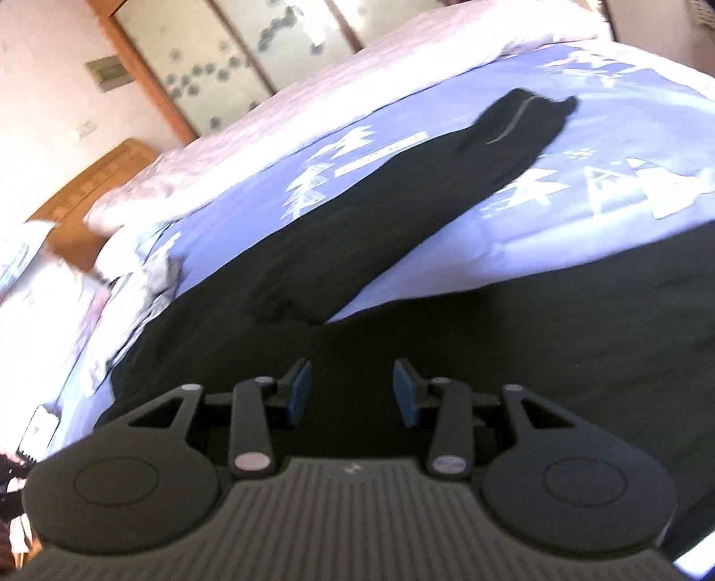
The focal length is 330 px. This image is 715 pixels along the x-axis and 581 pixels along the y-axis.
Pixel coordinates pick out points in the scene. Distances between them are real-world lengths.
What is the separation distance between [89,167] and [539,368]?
1876mm

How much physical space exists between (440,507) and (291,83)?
229.6 cm

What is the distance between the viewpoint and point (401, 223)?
0.323 meters

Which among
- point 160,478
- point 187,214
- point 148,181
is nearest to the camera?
point 160,478

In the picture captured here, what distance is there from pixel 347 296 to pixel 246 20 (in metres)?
2.194

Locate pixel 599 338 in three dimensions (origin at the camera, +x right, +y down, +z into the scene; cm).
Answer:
(15.4, 3.2, 16.6)

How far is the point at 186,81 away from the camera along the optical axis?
174.2 centimetres

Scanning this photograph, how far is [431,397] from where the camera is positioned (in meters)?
0.092

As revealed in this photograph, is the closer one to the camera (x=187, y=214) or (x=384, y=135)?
(x=384, y=135)

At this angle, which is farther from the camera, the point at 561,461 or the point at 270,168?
the point at 270,168

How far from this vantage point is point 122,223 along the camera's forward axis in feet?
3.299

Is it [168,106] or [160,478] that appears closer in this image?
[160,478]

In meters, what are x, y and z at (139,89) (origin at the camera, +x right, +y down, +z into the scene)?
(-1.498, -1.377, 1.648)

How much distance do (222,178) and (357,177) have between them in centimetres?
55.9

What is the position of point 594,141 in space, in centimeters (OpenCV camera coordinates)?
(28.0, -17.0, 28.7)

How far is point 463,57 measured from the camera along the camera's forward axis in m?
0.615

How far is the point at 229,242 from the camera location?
597mm

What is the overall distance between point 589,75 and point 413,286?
53.8cm

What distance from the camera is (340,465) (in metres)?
0.056

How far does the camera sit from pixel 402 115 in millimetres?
618

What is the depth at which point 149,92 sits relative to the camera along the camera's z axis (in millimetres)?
1693

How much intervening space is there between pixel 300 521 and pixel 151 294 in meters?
0.611

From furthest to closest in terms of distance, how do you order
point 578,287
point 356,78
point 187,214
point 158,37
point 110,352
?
1. point 158,37
2. point 187,214
3. point 356,78
4. point 110,352
5. point 578,287
